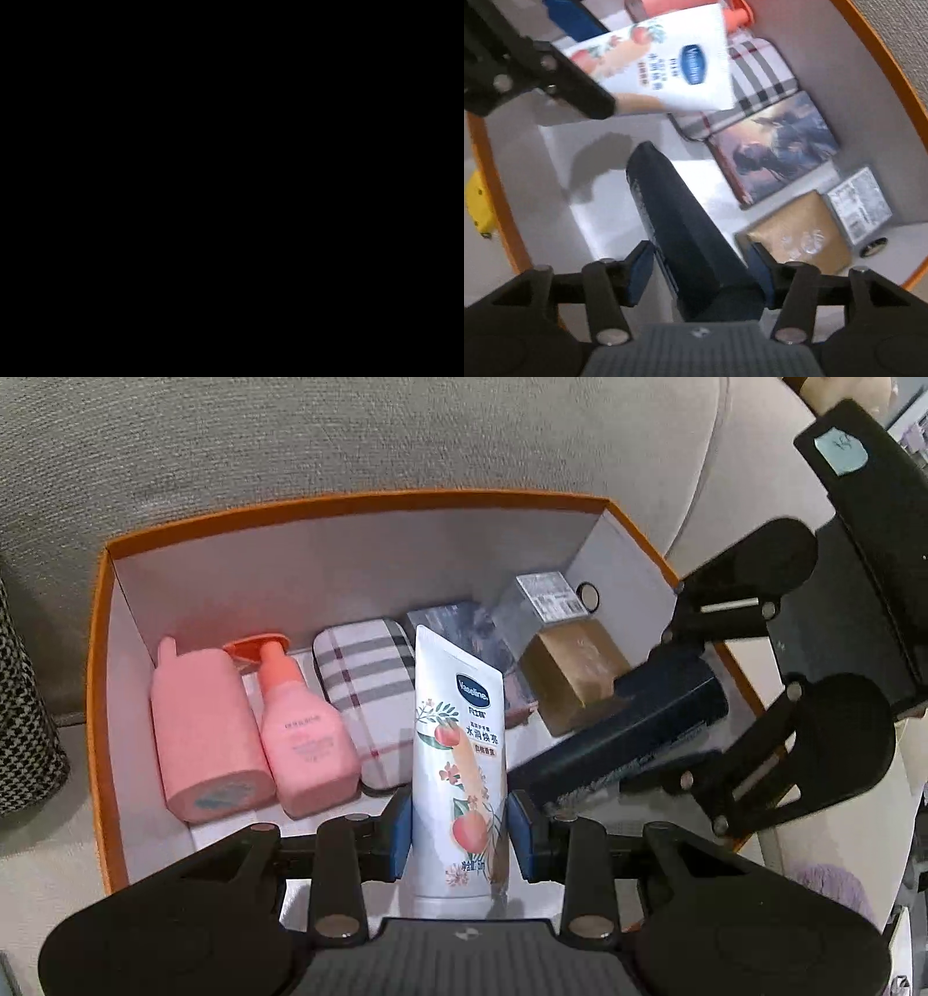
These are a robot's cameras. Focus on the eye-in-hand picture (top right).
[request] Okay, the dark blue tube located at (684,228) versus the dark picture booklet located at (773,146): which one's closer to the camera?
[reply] the dark blue tube
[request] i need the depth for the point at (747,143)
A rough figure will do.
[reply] 0.23 m
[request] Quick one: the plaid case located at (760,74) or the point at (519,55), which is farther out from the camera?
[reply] the plaid case located at (760,74)
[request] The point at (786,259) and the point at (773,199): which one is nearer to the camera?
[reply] the point at (786,259)
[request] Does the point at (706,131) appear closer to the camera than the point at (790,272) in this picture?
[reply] no
